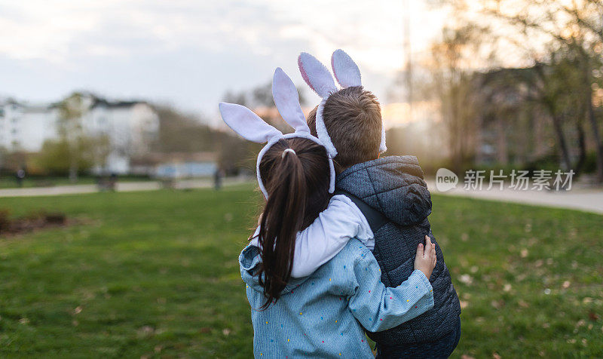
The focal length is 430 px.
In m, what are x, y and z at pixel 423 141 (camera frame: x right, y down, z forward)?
(12.93, -4.02, 45.62)

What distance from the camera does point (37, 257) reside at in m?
7.09

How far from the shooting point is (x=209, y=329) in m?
4.20

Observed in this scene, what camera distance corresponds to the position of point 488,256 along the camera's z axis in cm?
706

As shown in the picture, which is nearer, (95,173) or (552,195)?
(552,195)

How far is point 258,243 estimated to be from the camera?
156 centimetres

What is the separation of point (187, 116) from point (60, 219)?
51.5 meters

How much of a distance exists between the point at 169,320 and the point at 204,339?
0.65 metres

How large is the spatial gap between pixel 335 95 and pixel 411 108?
89.4 feet

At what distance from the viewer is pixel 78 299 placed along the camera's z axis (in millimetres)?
5027

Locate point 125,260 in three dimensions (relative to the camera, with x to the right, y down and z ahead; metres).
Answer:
(-2.85, 1.31, 7.00)

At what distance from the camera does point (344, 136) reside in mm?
1646

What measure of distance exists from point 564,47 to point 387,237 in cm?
1592

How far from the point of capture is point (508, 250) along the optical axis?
733 cm

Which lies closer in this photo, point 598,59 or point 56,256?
point 56,256

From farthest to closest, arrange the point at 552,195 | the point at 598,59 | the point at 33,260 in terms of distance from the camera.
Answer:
1. the point at 552,195
2. the point at 598,59
3. the point at 33,260

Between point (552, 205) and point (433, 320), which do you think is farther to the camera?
point (552, 205)

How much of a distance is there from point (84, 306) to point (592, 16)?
1217 cm

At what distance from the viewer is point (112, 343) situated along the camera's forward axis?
12.6ft

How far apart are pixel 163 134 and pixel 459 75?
137 feet

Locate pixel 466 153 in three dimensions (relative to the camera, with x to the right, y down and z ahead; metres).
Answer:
(13.80, -2.18, 36.22)

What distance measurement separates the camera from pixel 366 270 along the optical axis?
4.97 ft

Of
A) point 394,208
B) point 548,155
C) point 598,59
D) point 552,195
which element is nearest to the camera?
point 394,208
